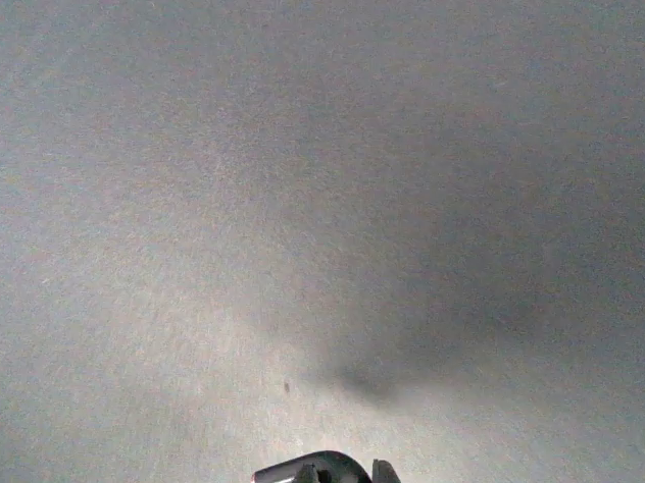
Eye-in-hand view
### How much distance separates the camera from the spot at column 66, row 459 (inches)?
6.2 in

### What distance separates the spot at column 83, row 414 from the spot at column 160, row 261 (inches)?
2.4 in

### What's the camera depth reading for the spot at column 83, row 414 (inches)?
6.2 in

### Find the real distance, not the image one, between the spot at column 380, row 351 and the spot at column 396, row 184. [inches]
2.1 in

